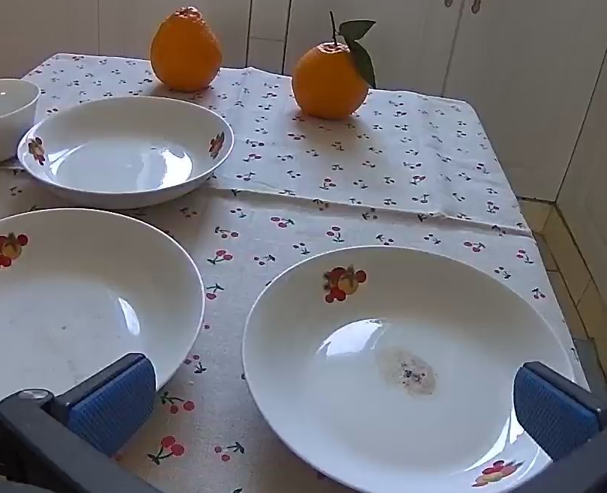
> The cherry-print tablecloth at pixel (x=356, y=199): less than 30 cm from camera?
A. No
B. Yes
A
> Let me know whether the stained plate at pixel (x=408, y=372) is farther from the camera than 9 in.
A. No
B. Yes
B
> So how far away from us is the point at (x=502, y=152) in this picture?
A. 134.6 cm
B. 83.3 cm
A
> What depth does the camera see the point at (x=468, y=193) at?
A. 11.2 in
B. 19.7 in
B
